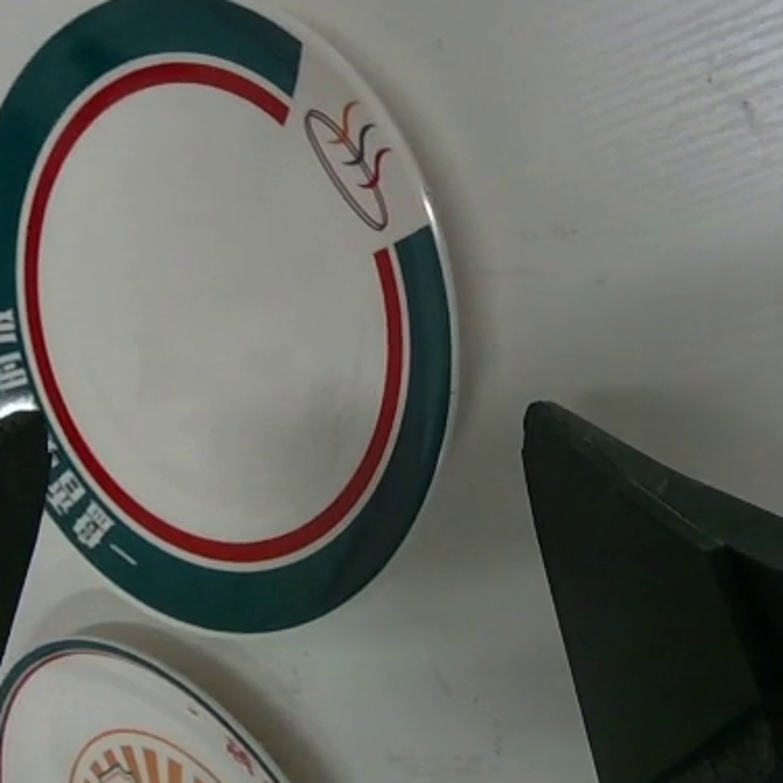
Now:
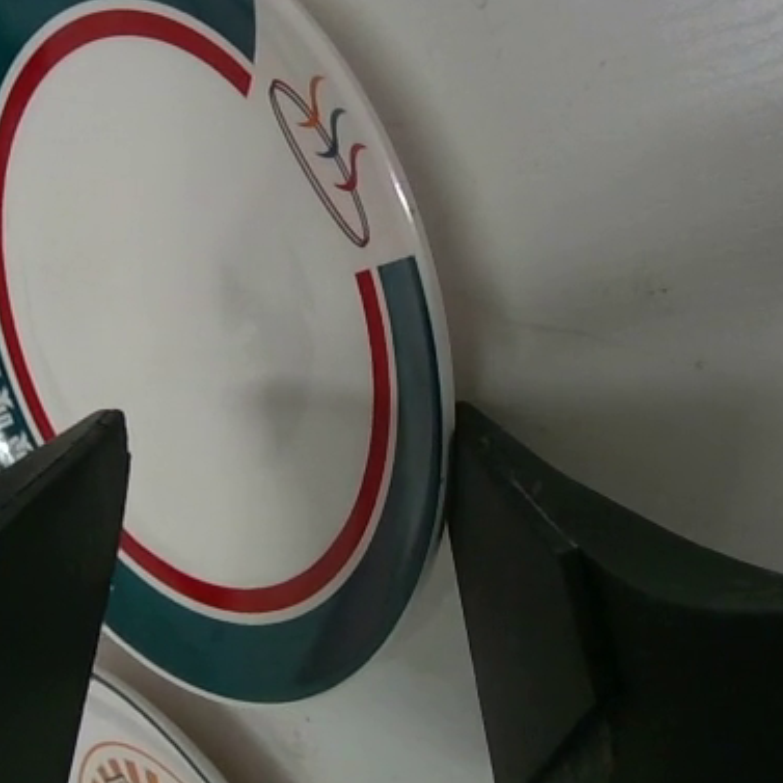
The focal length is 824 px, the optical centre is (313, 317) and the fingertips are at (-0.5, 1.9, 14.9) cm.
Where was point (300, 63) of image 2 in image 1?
[336, 93]
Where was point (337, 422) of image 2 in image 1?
[350, 380]
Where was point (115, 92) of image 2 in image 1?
[157, 130]
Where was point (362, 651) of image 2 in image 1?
[364, 576]
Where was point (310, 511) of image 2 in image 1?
[323, 460]
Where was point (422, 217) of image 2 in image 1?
[436, 201]
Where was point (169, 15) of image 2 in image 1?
[214, 65]
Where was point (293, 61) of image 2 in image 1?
[330, 92]
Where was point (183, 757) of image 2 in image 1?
[203, 707]
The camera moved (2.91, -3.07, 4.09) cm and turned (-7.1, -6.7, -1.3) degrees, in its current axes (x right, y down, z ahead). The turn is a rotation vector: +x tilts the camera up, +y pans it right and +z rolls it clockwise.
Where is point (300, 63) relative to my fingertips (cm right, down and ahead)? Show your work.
In image 1: (336, 93)
Lens distortion: small
With the camera's turn undone = (336, 93) rotated by (7.1, 6.7, 1.3) degrees = (443, -23)
Disparity in x = 443 - 300 = 143 px
Pixels from centre = 443 - 313 = 130 px
Depth = (focal length * move right - pixels from centre * move ahead) / disparity = (824 * 2.91 - 130 * 4.09) / 143 = (2397.84 - 531.7) / 143 = 1866.14 / 143 = 13.0 cm
Right of the camera = (x - centre x) * depth / focal length = (300 - 313) * 13.0 / 824 = -0.2 cm
Down from the camera = (y - centre y) * depth / focal length = (63 - 317) * 13.0 / 824 = -4.0 cm
From the fingertips = (right, down, depth) - fingertips = (-0.2, -4.0, 13.0) - (-0.5, 1.9, 14.9) = (0.3, -5.9, -1.9) cm
Between the fingers? no
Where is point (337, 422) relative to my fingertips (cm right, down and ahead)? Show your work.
In image 1: (350, 380)
Lens distortion: small
With the camera's turn undone = (350, 380) rotated by (7.1, 6.7, 1.3) degrees = (447, 280)
Disparity in y = 280 - 422 = -142 px
Pixels from centre = 280 - 317 = -37 px
Depth = (focal length * move down - pixels from centre * move ahead) / disparity = (824 * (-3.07) - (-37) * 4.09) / (-142) = (-2529.68 - (-151.33)) / (-142) = -2378.35 / (-142) = 16.7 cm
Right of the camera = (x - centre x) * depth / focal length = (337 - 313) * 16.7 / 824 = 0.5 cm
Down from the camera = (y - centre y) * depth / focal length = (422 - 317) * 16.7 / 824 = 2.1 cm
From the fingertips = (right, down, depth) - fingertips = (0.5, 2.1, 16.7) - (-0.5, 1.9, 14.9) = (1.0, 0.2, 1.8) cm
Between the fingers? maybe
